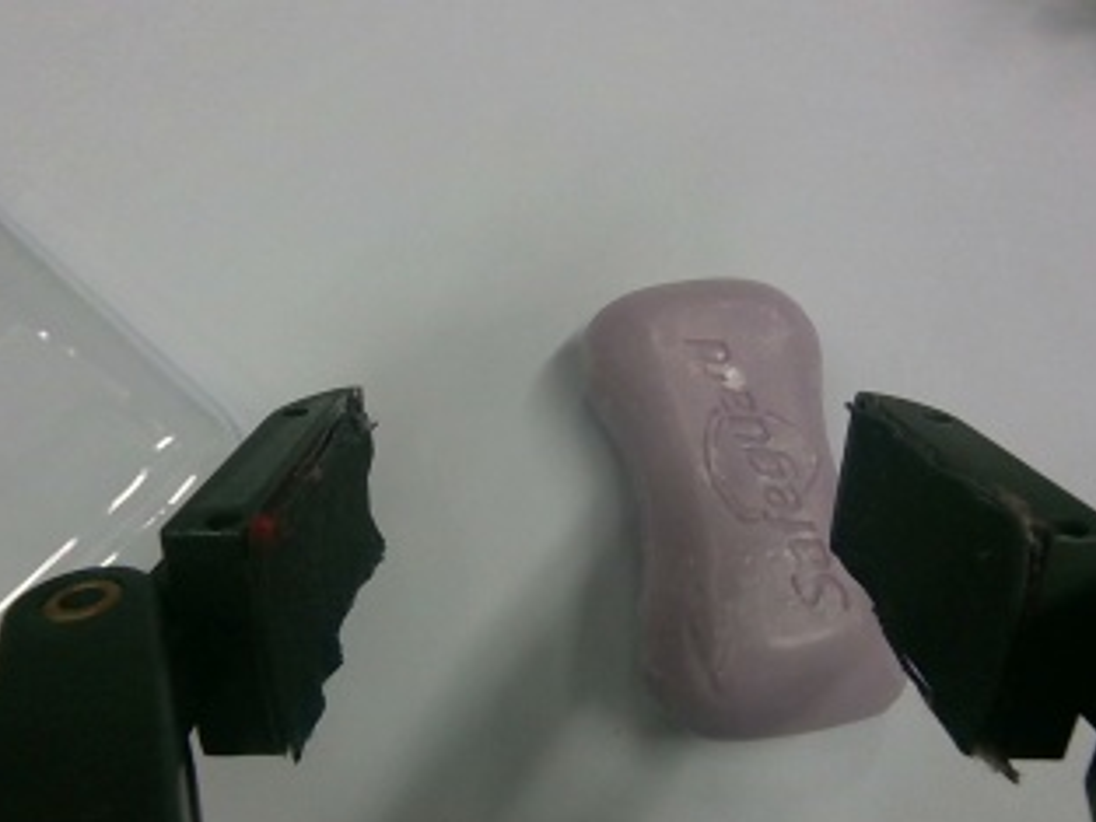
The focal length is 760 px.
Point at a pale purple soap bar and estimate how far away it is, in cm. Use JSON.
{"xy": [768, 662], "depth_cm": 13.0}
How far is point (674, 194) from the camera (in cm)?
20.4
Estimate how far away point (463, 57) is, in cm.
22.0
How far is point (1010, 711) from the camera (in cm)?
7.2
